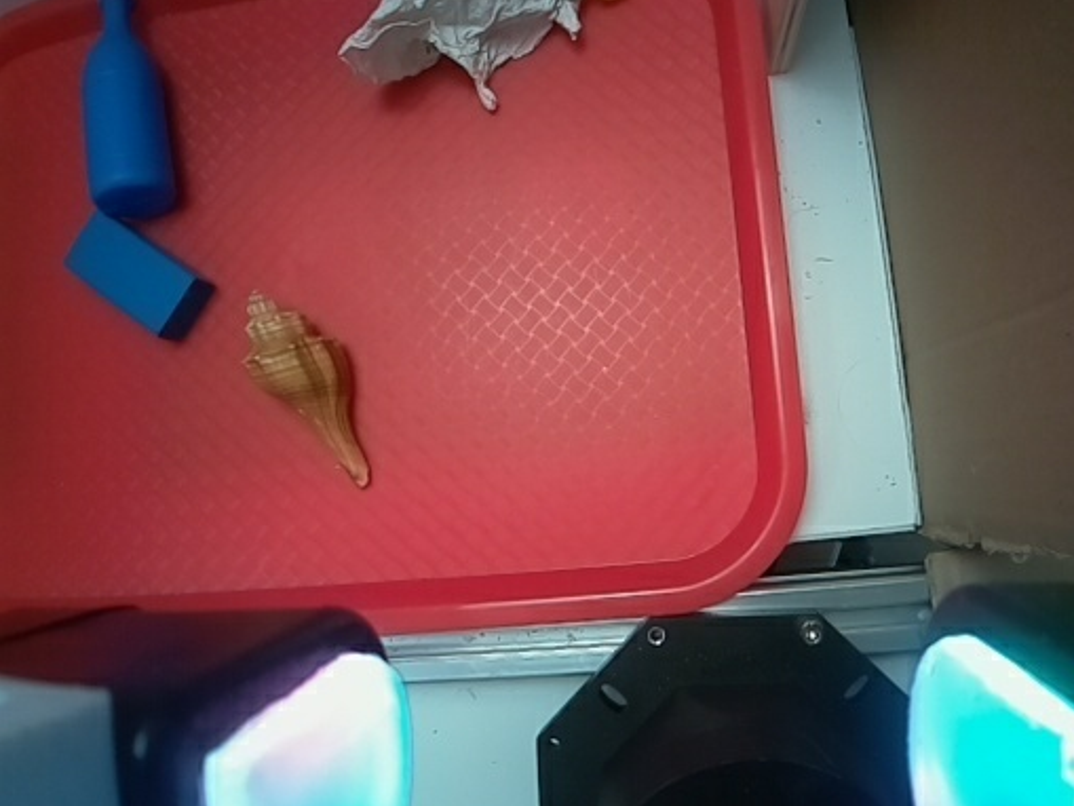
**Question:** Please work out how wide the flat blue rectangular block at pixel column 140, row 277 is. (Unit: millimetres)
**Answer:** Edge to edge, the flat blue rectangular block at pixel column 140, row 277 spans 32 mm.

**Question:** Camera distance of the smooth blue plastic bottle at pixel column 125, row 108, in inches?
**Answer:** Along the camera's viewing axis, the smooth blue plastic bottle at pixel column 125, row 108 is 11.2 in out.

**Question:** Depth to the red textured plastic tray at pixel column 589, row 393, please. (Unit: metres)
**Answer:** The estimated depth of the red textured plastic tray at pixel column 589, row 393 from the camera is 0.292 m.

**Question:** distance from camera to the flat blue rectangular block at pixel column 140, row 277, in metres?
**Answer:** From the viewpoint of this photo, the flat blue rectangular block at pixel column 140, row 277 is 0.285 m away.

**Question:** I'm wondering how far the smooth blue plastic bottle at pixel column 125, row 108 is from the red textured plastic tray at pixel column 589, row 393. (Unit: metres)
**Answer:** The 3D distance between the red textured plastic tray at pixel column 589, row 393 and the smooth blue plastic bottle at pixel column 125, row 108 comes to 0.239 m.

